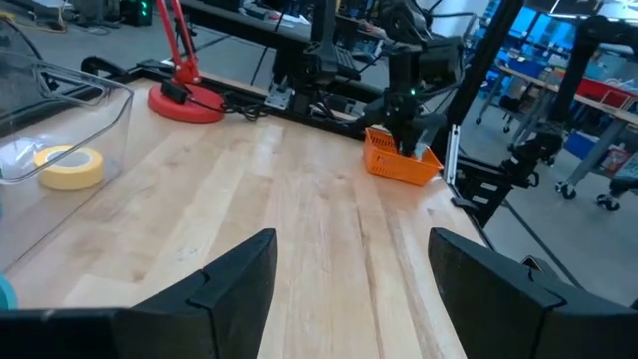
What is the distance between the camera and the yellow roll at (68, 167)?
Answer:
36.0 cm
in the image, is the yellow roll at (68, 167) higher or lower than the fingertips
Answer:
higher
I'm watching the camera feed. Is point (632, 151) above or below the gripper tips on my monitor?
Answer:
above
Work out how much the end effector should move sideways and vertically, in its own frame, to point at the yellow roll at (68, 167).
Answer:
29.7 cm left; 5.1 cm down
